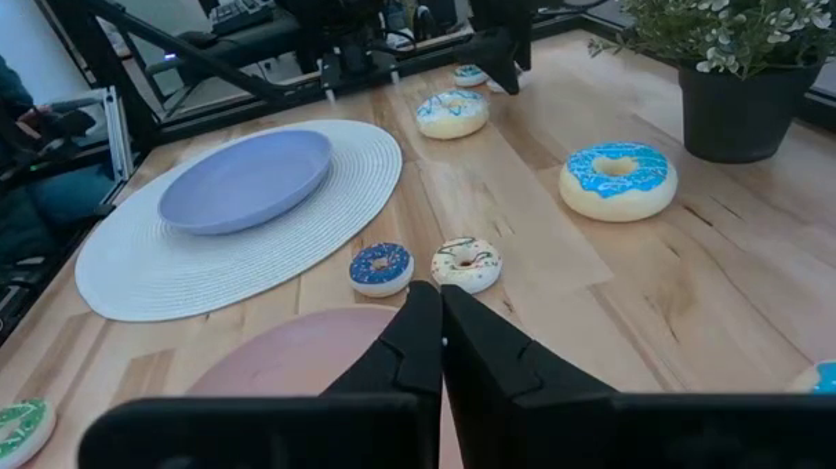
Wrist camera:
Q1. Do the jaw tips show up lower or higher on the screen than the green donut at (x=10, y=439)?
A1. Higher.

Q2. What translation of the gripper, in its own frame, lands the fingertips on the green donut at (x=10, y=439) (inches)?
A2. 9.8 in left; 6.6 in down; 4.5 in forward.

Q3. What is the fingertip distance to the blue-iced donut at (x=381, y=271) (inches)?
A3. ~8.5 in.

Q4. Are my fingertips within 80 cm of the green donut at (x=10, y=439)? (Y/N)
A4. Y.

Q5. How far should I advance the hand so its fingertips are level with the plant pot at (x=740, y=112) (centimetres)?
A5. ~23.6 cm.

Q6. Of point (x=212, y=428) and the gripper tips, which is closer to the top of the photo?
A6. The gripper tips.

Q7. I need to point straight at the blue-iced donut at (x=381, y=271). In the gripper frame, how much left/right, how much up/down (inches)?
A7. 0.8 in left; 3.6 in down.

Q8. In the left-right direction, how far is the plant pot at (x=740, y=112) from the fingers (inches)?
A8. 9.4 in right.

